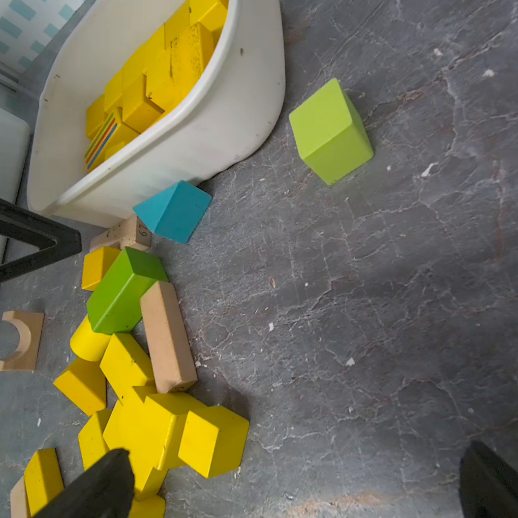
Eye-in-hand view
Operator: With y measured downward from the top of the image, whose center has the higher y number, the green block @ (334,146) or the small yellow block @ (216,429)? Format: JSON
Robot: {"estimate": "the small yellow block"}
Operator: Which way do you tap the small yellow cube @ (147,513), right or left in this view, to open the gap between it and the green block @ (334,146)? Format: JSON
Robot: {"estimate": "left"}
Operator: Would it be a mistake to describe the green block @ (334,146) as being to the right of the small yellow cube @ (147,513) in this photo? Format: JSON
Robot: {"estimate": "no"}
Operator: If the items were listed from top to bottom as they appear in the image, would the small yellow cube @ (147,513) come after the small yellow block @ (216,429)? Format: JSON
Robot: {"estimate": "yes"}
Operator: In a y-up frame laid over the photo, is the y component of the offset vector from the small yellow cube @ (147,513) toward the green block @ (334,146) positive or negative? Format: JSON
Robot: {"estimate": "positive"}
